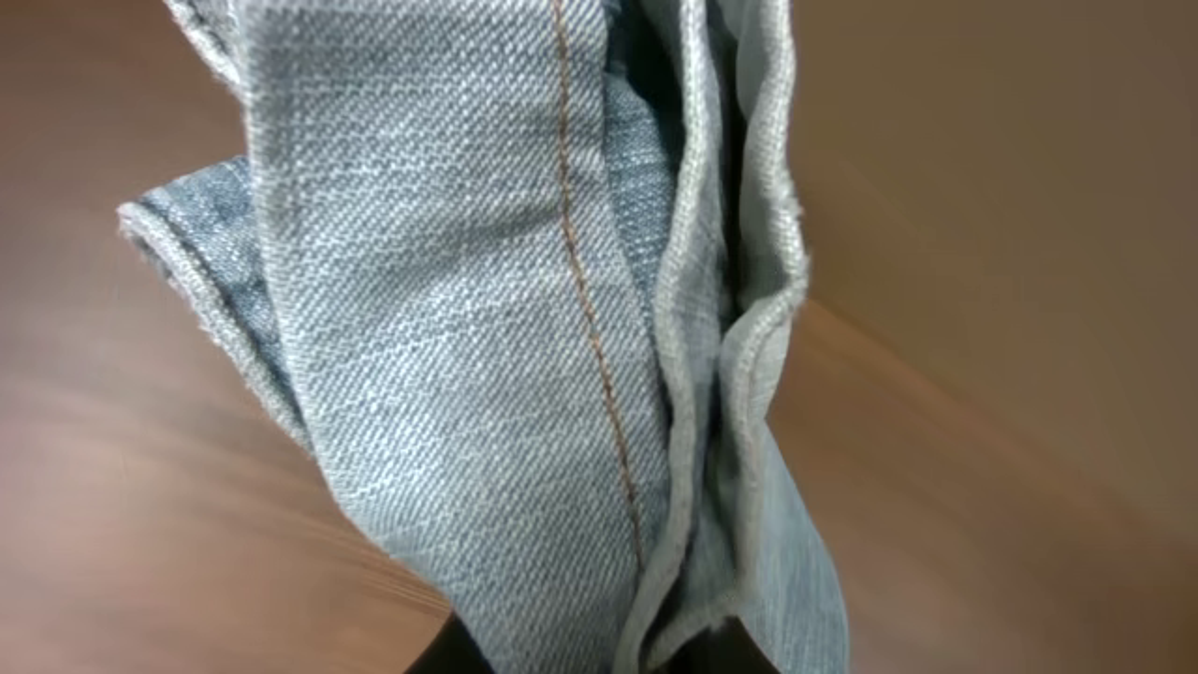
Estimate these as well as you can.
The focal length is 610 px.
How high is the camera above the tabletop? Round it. It's 31cm up.
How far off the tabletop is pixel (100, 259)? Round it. Its height is 0cm.
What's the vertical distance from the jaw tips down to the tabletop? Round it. I'd estimate 22cm.
